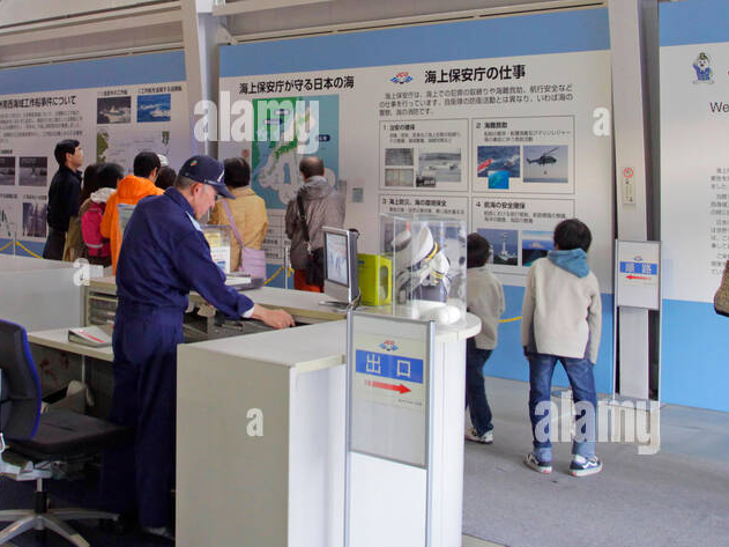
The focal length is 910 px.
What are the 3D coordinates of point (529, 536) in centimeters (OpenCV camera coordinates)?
(65, 105, 392)

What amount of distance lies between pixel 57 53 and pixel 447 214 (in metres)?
5.40

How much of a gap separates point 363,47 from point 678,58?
2416 mm

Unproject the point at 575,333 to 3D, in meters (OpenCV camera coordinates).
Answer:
(1.00, 0.28, 4.59)

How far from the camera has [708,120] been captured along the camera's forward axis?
5751 mm

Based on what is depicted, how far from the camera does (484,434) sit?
5.23 metres

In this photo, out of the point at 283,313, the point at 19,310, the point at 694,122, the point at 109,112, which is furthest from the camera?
the point at 109,112

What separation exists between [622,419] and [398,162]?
2.49 metres

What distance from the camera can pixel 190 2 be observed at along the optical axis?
7.89m

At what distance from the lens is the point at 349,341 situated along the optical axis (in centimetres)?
278

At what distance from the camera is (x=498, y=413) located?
19.4ft

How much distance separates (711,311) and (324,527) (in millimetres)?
3776

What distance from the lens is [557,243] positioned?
4.65 meters

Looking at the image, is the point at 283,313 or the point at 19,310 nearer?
the point at 283,313

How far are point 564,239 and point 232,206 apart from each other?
2186 mm

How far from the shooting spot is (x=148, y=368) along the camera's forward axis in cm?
349

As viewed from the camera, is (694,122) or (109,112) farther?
(109,112)

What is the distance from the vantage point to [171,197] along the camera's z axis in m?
3.49

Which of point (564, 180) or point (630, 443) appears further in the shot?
point (564, 180)

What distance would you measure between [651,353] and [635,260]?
0.66m

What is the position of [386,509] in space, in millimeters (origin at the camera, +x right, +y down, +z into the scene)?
(62, 771, 3140)

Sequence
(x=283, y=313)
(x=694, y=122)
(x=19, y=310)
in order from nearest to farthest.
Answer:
1. (x=283, y=313)
2. (x=19, y=310)
3. (x=694, y=122)

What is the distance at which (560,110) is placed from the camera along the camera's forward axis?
6311 mm
